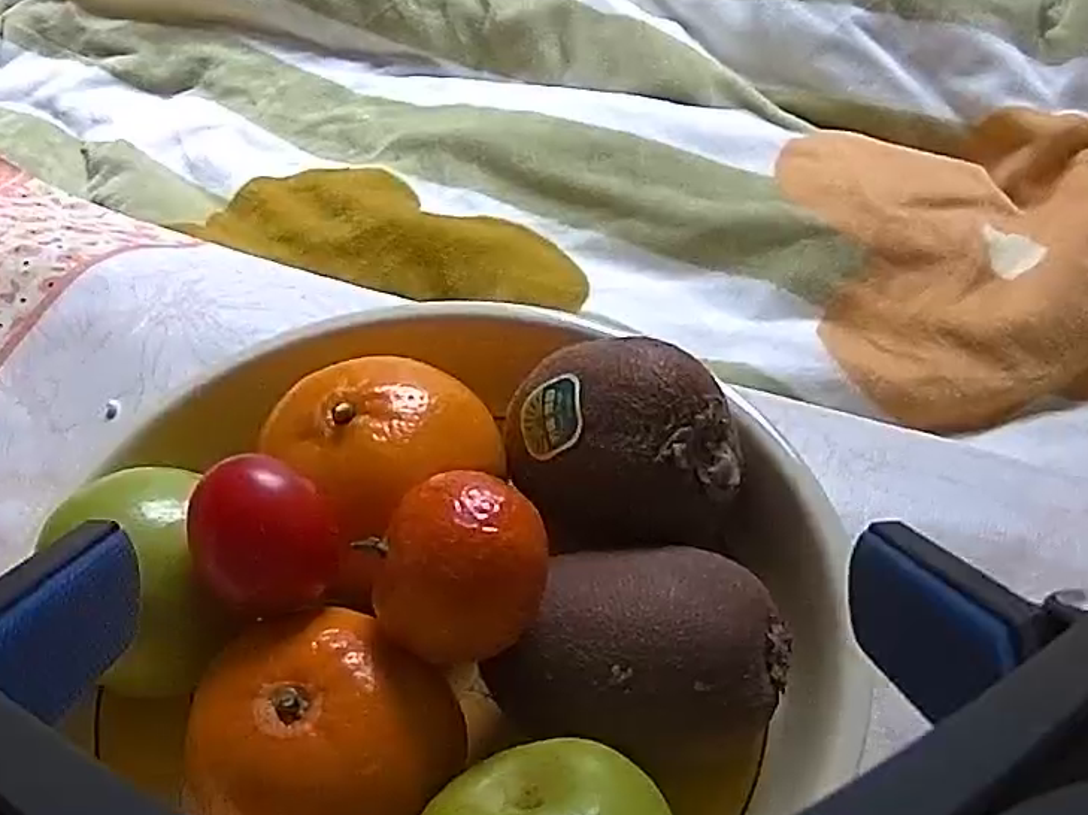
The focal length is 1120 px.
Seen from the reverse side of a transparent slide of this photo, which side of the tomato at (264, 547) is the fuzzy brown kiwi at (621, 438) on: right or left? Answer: Left
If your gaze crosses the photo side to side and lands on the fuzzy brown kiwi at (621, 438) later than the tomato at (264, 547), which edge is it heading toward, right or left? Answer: Right
